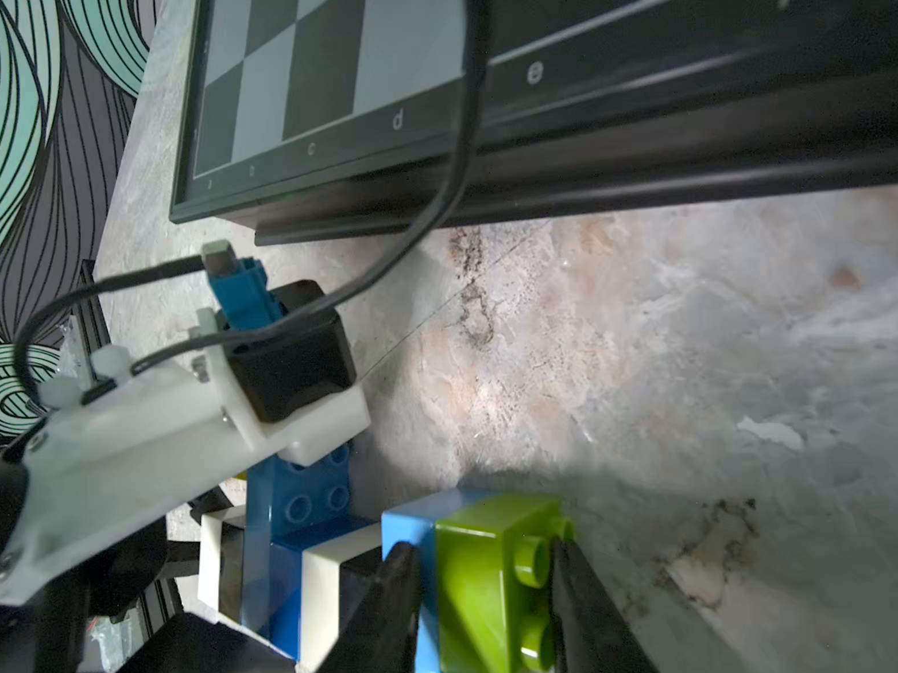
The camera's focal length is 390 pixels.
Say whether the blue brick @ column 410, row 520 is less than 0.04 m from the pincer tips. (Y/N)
Y
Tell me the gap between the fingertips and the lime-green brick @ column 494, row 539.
1.8 cm
